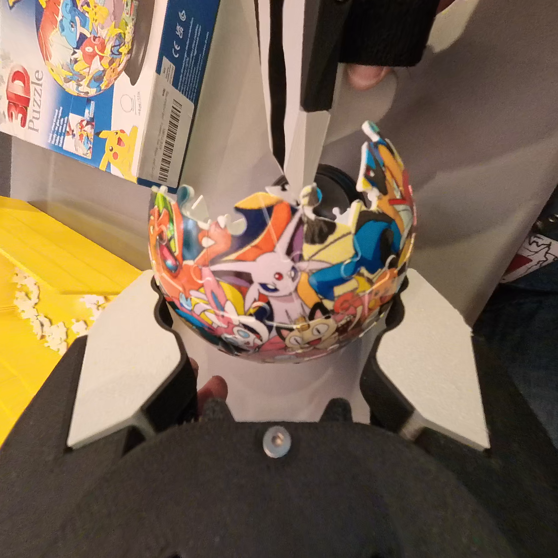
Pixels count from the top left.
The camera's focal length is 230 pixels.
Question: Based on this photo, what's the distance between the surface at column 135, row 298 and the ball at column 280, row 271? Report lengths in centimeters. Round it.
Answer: Roughly 7 centimeters.

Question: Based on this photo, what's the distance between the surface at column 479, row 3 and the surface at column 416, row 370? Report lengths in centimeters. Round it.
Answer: Roughly 23 centimeters.

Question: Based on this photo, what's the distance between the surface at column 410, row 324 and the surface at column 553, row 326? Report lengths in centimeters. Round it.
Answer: Roughly 21 centimeters.

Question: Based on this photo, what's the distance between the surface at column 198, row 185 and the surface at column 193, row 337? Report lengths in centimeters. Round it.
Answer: Roughly 16 centimeters.

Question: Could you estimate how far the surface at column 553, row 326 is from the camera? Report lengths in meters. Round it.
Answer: 0.19 meters.

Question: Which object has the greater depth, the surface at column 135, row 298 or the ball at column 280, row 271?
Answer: That's the surface at column 135, row 298.

